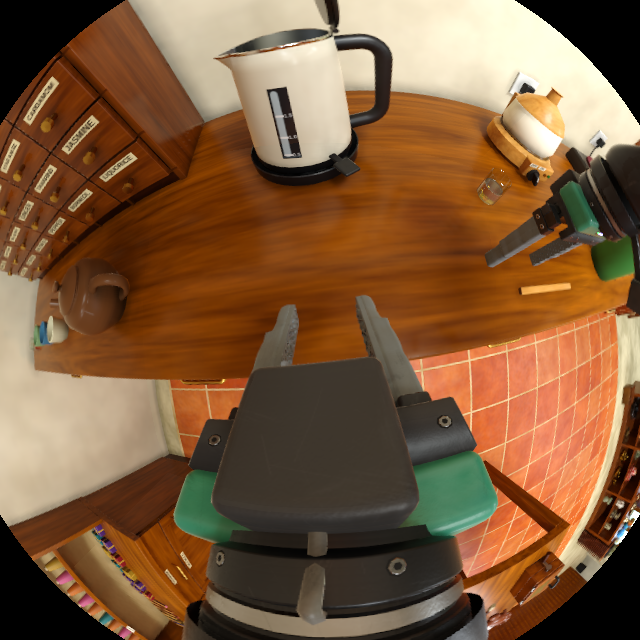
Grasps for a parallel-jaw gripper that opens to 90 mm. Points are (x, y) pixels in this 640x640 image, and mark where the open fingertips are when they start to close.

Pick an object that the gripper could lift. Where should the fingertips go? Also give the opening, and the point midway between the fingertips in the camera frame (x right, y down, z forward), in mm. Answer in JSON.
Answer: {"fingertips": [[545, 277], [550, 298]], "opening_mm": 36, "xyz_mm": [394, -55, 243]}

